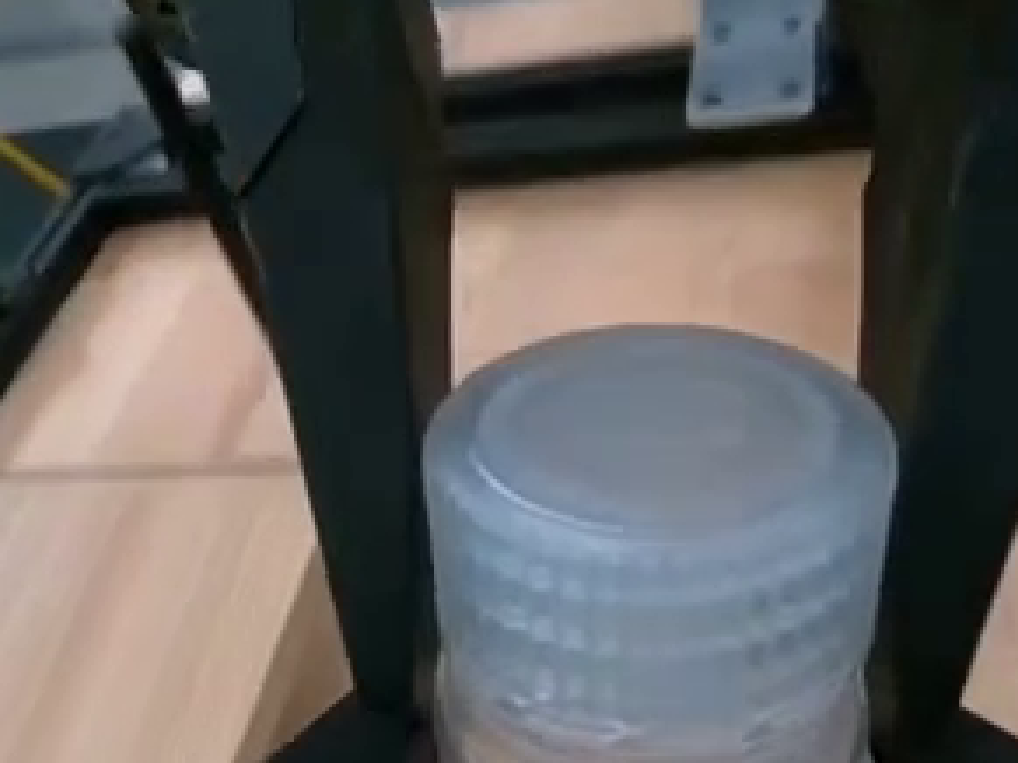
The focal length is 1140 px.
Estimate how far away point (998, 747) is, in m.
0.082
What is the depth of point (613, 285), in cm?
42.6
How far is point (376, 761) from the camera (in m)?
0.080
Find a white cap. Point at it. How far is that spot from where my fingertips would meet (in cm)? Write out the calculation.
Where the fingertips would meet: pixel (631, 713), depth ≈ 11.0 cm
White cap: pixel (662, 456), depth ≈ 7.6 cm
Ahead = object depth - fingertip depth = 7.6 - 11.0 = -3.4 cm
Right of the fingertips ≈ -0.1 cm
Down from the fingertips ≈ -2.3 cm
Distance = √(ahead² + right² + down²) = √((-3.4)² + (-0.1)² + (-2.3)²) = 4.1 cm
